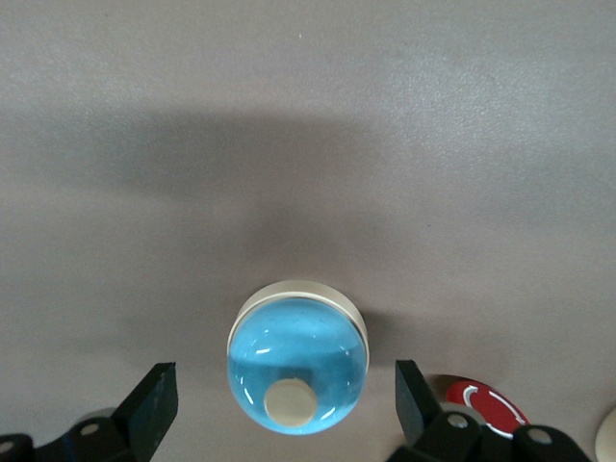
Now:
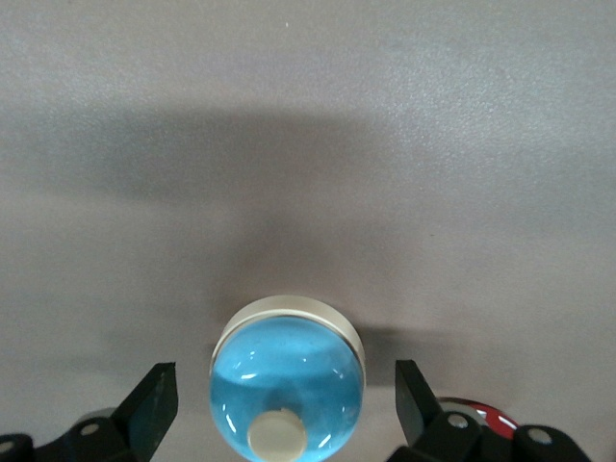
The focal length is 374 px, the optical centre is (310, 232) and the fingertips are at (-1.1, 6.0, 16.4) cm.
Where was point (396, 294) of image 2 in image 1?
[396, 279]
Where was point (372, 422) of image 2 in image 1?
[373, 396]
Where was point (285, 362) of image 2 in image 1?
[297, 338]
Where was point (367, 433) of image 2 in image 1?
[368, 407]
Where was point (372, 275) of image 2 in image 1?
[374, 262]
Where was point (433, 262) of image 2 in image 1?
[430, 250]
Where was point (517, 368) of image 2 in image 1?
[506, 347]
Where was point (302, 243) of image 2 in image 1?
[312, 233]
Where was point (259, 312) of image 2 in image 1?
[272, 294]
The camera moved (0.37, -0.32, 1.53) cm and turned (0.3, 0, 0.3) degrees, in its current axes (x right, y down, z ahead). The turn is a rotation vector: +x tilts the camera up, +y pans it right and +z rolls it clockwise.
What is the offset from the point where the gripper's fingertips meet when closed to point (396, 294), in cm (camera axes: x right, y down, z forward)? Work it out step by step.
Match in image 1: (396, 279)
Lens distortion: small
Without the rotation = (396, 279) rotated by (-0.3, 0, -0.3) degrees = (396, 281)
Shift in y = 281 - 294 = -13 px
Pixels from centre = 281 - 232 = 49 px
Depth = (focal length * move down - pixels from centre * move ahead) / shift = (374 * (-0.32) - 49 * 1.53) / (-13) = (-119.68 - 74.97) / (-13) = -194.65 / (-13) = 15.0 cm
Right of the camera = (x - centre x) * depth / focal length = (396 - 310) * 15.0 / 374 = 3.4 cm
Down from the camera = (y - centre y) * depth / focal length = (294 - 232) * 15.0 / 374 = 2.5 cm
From the fingertips = (right, down, depth) - fingertips = (3.4, 2.5, 15.0) - (-1.1, 6.0, 16.4) = (4.5, -3.5, -1.4) cm
Between the fingers? no
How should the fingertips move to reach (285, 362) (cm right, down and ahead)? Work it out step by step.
Match in image 1: (297, 338)
Lens distortion: small
Without the rotation = (297, 338) rotated by (-0.3, 0, -0.3) degrees = (298, 340)
Shift in y = 340 - 362 = -22 px
Pixels from centre = 340 - 232 = 108 px
Depth = (focal length * move down - pixels from centre * move ahead) / shift = (374 * (-0.32) - 108 * 1.53) / (-22) = (-119.68 - 165.24) / (-22) = -284.92 / (-22) = 13.0 cm
Right of the camera = (x - centre x) * depth / focal length = (285 - 310) * 13.0 / 374 = -0.9 cm
Down from the camera = (y - centre y) * depth / focal length = (362 - 232) * 13.0 / 374 = 4.5 cm
From the fingertips = (right, down, depth) - fingertips = (-0.9, 4.5, 13.0) - (-1.1, 6.0, 16.4) = (0.2, -1.5, -3.4) cm
Between the fingers? no
